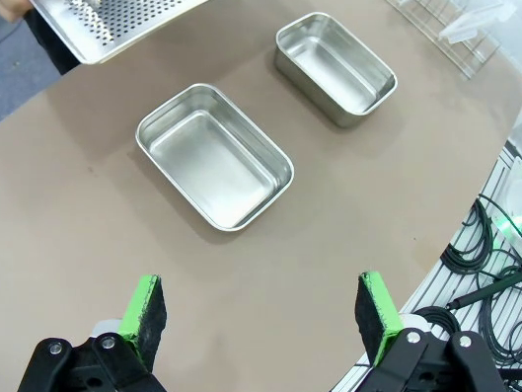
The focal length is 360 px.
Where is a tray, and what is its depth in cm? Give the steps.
Location: (231, 172)
Edge pixels: (167, 101), (265, 208)
Size in pixels = sqrt((265 - 167)**2 + (208 - 101)**2) = 145 px
Real size ~ 19.0 cm
Distance from the camera = focal length * real size / size in pixels = 360 * 19.0 / 145 = 47.2 cm
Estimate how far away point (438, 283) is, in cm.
61.7
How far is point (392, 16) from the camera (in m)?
0.650
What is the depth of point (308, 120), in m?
0.524
